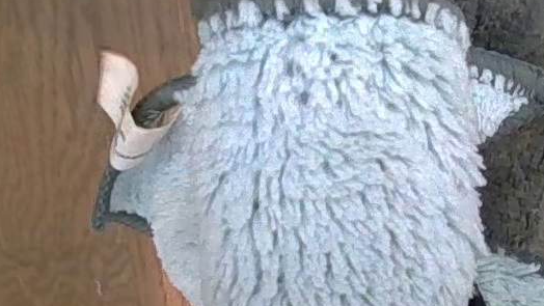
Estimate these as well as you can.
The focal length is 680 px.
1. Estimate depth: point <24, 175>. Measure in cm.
Roughly 47.1 centimeters
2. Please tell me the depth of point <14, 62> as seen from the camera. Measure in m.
Roughly 0.443 meters
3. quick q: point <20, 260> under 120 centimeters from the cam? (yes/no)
Yes
